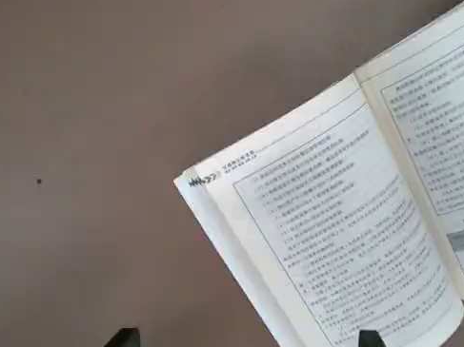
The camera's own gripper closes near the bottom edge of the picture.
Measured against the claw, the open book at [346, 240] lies right.
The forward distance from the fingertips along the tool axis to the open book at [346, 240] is 13.1 centimetres.
